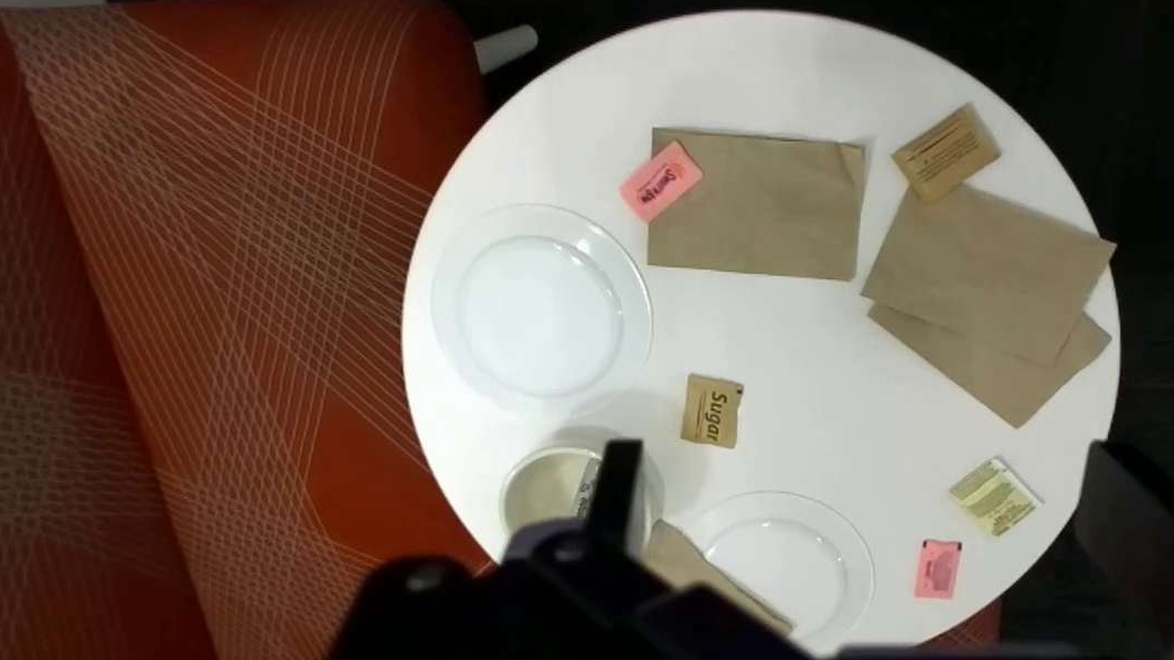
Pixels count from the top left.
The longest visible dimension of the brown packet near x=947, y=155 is 7 centimeters.
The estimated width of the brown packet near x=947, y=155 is 5 centimeters.
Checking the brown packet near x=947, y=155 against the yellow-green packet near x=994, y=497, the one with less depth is the brown packet.
